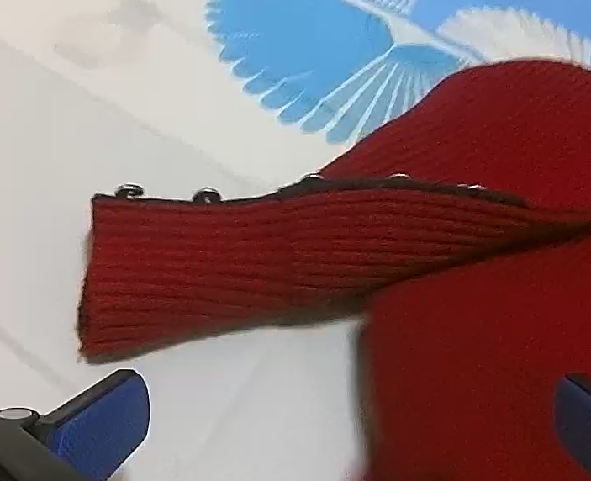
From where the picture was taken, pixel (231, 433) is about 24 centimeters away.
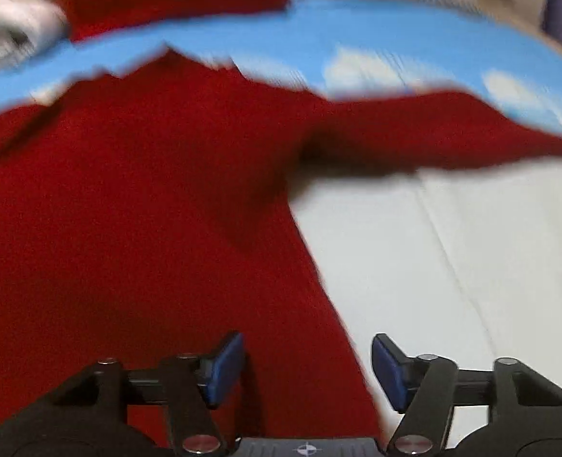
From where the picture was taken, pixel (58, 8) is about 69 centimeters away.
